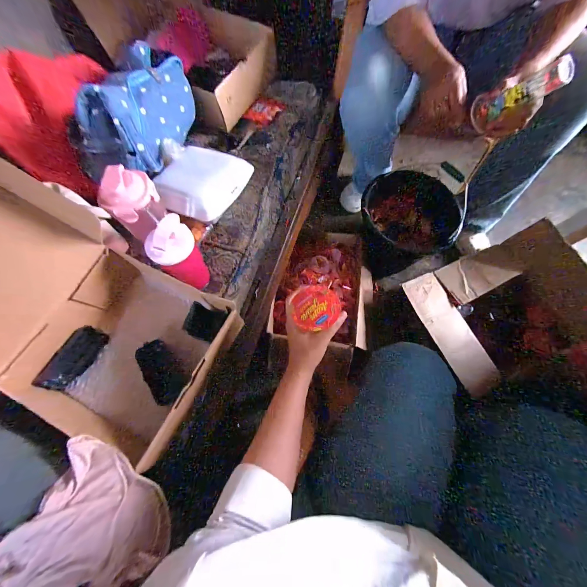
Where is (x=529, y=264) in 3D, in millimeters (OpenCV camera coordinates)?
(626, -77, 690)

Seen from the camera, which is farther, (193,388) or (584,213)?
(584,213)

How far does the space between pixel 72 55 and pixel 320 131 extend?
1.993 ft

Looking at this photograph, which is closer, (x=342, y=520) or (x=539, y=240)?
(x=342, y=520)

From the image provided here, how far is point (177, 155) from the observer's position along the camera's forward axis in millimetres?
564

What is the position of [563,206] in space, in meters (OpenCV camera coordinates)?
(1.081, -0.348, 1.041)

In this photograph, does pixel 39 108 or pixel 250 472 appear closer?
pixel 250 472

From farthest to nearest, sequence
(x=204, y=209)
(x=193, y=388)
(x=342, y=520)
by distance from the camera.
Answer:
(x=204, y=209)
(x=193, y=388)
(x=342, y=520)

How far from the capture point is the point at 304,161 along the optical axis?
68.7 cm

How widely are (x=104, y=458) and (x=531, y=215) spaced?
1592 mm

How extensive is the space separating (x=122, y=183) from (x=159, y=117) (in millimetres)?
255

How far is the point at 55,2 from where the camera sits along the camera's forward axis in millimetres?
562

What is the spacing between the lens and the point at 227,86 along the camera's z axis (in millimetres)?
625

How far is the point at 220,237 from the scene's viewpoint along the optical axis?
57.5 cm

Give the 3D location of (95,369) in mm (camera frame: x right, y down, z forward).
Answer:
(-357, 138, 469)

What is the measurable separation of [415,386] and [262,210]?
1.798 feet

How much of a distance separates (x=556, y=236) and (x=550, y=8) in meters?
0.49

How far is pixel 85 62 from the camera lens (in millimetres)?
624

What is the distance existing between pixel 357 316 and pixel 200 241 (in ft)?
1.46

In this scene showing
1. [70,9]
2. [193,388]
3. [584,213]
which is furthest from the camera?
[584,213]

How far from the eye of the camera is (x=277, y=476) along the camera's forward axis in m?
0.30

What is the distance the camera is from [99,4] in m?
0.60

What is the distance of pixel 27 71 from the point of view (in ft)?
1.74
